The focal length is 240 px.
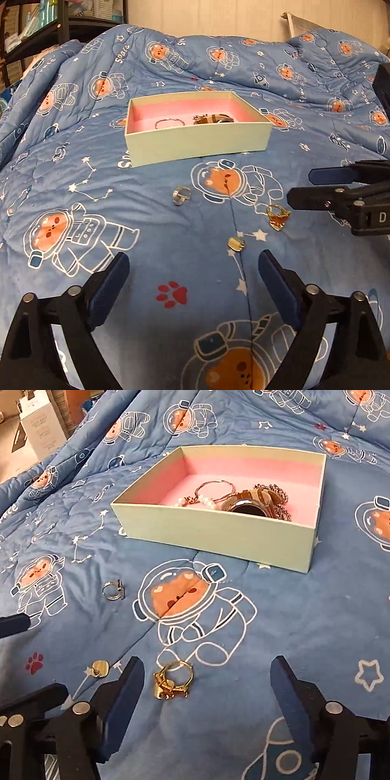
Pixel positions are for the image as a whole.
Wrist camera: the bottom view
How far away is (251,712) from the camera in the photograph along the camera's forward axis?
0.121 metres

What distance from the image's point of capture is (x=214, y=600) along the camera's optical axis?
185 millimetres

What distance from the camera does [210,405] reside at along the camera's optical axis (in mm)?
380

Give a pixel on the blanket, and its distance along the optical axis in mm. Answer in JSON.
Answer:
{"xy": [344, 618], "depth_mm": 145}

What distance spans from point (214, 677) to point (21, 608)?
223 millimetres

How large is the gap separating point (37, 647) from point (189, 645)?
139mm

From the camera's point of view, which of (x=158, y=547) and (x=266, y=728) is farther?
(x=158, y=547)

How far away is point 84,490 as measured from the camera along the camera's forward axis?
0.410 meters

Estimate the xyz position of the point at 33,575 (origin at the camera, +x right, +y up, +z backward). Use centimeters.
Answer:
(-20.5, 1.5, -25.8)

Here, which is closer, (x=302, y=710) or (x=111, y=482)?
(x=302, y=710)

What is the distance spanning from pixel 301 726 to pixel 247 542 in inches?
5.83

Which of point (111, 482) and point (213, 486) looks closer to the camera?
point (213, 486)

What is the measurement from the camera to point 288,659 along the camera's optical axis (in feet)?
0.453

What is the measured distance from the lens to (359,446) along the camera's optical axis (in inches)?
12.46

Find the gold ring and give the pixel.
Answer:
(173, 681)

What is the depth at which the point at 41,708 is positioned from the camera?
106 mm

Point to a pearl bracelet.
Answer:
(207, 497)

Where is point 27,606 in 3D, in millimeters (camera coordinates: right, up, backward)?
(-185, -21, -218)

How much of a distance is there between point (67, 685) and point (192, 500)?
237mm

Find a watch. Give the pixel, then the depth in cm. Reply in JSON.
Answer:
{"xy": [245, 505], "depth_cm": 19.8}

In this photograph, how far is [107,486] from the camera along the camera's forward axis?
0.388 m
